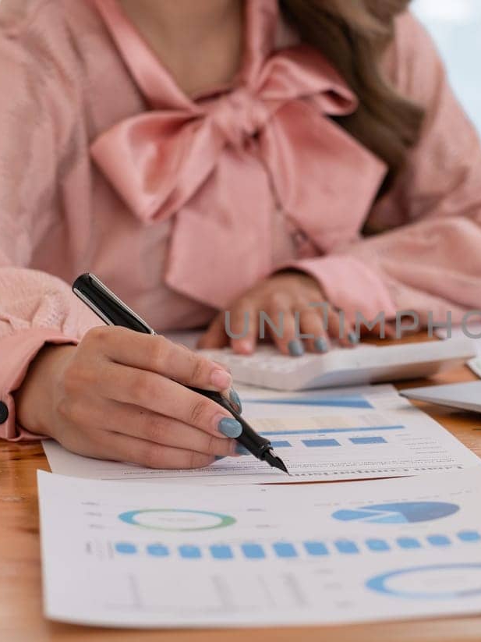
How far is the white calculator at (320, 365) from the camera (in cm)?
216.2
